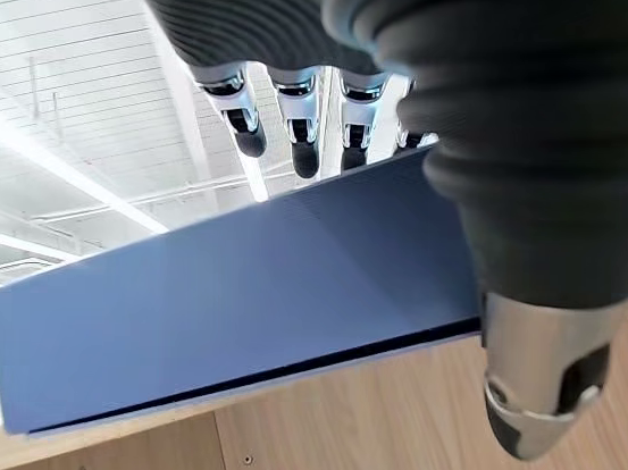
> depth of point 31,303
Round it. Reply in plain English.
Maybe 4 inches.
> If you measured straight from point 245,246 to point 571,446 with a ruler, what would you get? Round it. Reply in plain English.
Straight line: 22 inches.
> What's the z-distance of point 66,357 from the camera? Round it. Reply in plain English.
About 4 inches.
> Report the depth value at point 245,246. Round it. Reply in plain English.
It's roughly 4 inches from the lens.
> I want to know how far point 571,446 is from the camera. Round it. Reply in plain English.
I'd say 17 inches.
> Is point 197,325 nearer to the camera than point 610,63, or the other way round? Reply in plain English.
Point 610,63, I think.
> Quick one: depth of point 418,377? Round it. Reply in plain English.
Somewhere near 18 inches.
